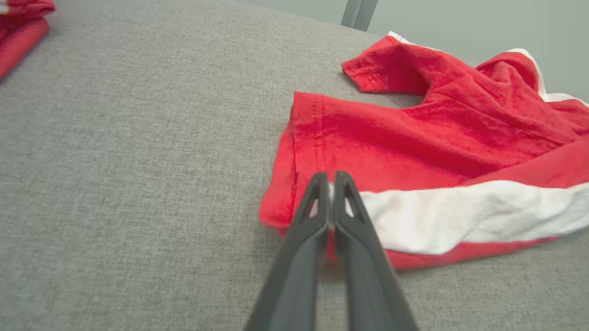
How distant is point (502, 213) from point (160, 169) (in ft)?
0.603

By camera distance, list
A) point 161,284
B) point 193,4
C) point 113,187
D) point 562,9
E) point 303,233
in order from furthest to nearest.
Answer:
point 562,9 > point 193,4 > point 113,187 > point 161,284 > point 303,233

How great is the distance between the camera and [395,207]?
134 mm

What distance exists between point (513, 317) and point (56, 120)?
0.269 meters

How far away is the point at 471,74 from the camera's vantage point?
0.639 feet

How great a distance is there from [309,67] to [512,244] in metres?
0.201

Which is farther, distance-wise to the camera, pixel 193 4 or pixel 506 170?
pixel 193 4

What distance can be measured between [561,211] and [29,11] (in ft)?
1.177

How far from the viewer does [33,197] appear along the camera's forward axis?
135 mm

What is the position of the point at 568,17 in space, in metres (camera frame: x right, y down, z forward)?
(0.671, -0.367, 0.612)

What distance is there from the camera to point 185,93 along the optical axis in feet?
0.645

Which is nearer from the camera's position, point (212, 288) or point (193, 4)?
point (212, 288)

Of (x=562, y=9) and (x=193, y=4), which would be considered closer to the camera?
(x=193, y=4)

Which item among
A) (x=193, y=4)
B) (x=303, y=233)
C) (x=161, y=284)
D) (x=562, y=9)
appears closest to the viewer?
(x=303, y=233)

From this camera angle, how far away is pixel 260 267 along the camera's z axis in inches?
5.22

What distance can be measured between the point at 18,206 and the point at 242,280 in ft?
0.342

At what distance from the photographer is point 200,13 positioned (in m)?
0.287

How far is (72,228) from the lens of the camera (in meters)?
0.130

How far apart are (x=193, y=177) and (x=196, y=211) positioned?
21 mm

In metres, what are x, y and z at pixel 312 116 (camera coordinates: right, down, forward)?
(0.011, -0.030, 0.173)

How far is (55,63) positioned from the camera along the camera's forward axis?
19.4 cm

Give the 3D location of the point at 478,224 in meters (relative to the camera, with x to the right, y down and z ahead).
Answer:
(0.097, 0.031, 0.141)

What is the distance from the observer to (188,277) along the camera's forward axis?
12.6cm
